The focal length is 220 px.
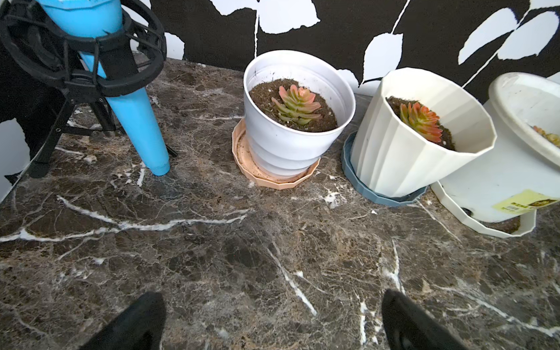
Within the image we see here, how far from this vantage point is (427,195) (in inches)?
14.00

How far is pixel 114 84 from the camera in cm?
14.6

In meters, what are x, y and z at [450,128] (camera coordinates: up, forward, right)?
(0.059, 0.310, 0.228)

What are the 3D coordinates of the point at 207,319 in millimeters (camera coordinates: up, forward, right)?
(-135, 223, -73)

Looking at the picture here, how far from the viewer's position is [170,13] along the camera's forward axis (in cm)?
39.4

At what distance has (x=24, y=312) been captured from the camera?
0.198m

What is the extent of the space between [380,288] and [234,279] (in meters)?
0.172

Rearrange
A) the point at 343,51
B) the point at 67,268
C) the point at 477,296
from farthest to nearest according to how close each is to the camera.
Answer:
the point at 343,51 > the point at 477,296 > the point at 67,268

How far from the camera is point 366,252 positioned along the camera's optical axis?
290 millimetres

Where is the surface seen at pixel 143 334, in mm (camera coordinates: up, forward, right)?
(-54, 80, -50)

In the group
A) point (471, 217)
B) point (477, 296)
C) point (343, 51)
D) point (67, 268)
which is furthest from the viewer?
point (343, 51)

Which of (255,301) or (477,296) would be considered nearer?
(255,301)

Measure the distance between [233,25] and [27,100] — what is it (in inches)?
12.89

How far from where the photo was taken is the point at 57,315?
202 mm

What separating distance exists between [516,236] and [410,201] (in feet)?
0.499

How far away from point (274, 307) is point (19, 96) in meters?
0.423

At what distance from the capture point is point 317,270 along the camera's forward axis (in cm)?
26.8

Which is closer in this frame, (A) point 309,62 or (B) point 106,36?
(B) point 106,36

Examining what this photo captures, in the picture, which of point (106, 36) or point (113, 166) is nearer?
point (106, 36)

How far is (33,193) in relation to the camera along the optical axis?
9.95 inches

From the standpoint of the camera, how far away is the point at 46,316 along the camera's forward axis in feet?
0.655

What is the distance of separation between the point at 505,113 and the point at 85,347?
377mm

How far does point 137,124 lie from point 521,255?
0.521m
